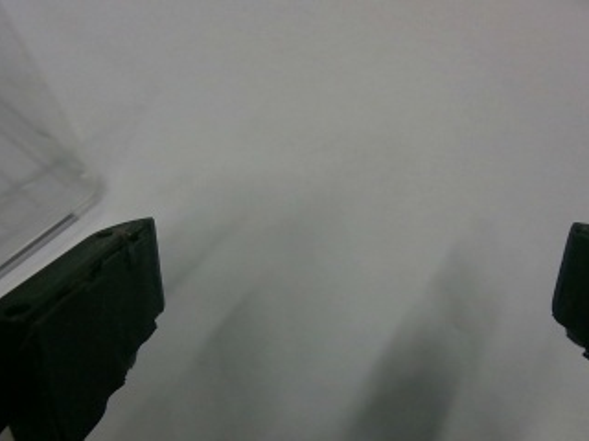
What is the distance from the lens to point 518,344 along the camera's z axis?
121mm

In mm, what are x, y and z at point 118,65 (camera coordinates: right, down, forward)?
(-72, -64, 169)

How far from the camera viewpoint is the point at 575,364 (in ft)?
0.391

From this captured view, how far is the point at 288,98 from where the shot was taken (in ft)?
0.547

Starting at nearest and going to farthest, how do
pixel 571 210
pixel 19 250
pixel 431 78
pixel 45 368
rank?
pixel 45 368, pixel 19 250, pixel 571 210, pixel 431 78

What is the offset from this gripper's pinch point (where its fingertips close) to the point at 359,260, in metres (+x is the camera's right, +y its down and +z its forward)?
(0.005, 0.006, 0.020)

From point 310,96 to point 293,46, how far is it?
3.2 centimetres

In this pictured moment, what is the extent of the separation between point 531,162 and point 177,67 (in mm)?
153

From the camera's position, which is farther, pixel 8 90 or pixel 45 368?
pixel 8 90

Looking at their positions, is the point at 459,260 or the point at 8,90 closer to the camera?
the point at 459,260

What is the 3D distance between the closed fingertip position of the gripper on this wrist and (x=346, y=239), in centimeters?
2.3

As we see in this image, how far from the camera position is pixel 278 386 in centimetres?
11.1

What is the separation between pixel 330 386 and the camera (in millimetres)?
112

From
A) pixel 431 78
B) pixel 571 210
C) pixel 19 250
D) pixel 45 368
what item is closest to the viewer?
pixel 45 368

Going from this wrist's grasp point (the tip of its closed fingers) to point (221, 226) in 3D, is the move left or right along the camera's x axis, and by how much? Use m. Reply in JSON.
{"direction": "left", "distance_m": 0.041}

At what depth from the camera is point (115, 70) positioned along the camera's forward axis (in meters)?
0.167

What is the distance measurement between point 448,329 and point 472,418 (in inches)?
1.00

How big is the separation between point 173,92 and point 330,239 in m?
0.088

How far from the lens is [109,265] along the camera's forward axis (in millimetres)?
73

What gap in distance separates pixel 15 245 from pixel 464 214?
0.490ft

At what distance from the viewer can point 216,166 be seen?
14.7cm

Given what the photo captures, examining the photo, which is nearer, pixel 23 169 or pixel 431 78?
pixel 23 169

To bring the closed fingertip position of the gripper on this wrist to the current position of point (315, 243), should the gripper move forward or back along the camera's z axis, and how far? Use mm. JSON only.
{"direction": "forward", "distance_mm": 21}

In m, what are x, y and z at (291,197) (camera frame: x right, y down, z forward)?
(-0.001, -0.008, 0.142)

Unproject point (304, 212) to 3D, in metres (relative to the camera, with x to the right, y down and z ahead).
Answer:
(0.004, -0.003, 0.140)

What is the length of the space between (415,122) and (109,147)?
4.71 inches

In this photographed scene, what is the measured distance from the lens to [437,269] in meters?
0.132
